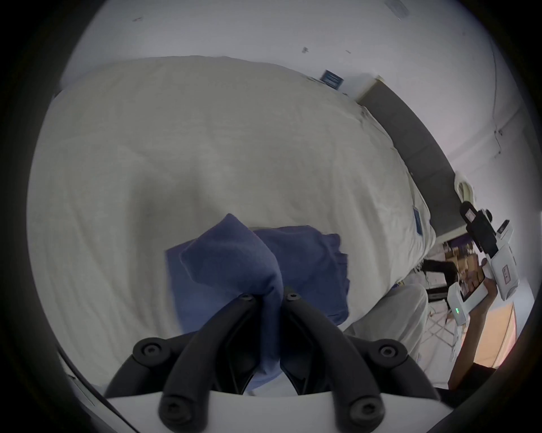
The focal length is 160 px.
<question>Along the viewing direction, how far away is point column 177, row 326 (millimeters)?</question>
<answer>I'd estimate 159 millimeters.</answer>
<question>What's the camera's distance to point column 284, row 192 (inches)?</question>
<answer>Depth: 12.1 inches.</answer>
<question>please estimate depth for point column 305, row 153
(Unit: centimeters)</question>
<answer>37.8 centimeters, roughly.</answer>
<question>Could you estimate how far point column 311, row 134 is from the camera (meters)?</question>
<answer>Roughly 0.427 meters from the viewpoint.</answer>
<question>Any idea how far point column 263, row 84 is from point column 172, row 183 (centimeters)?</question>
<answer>~52.7 centimeters</answer>
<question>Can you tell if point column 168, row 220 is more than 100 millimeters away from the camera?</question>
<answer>yes</answer>
